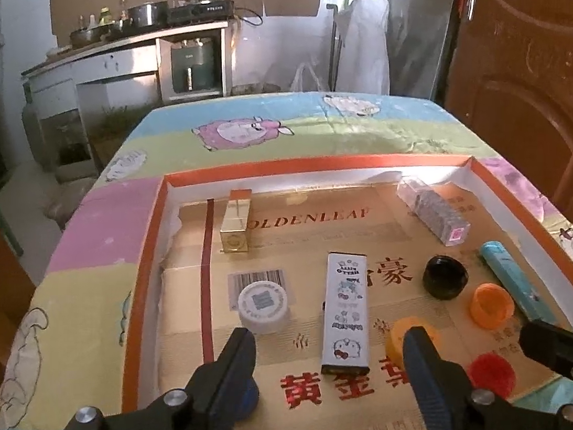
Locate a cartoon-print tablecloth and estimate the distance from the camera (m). (x=89, y=219), 0.239 m
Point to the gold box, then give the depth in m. (x=235, y=225), 0.211 m
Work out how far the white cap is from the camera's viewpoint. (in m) 0.174 m
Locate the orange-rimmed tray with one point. (x=146, y=262)
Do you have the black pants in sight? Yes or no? no
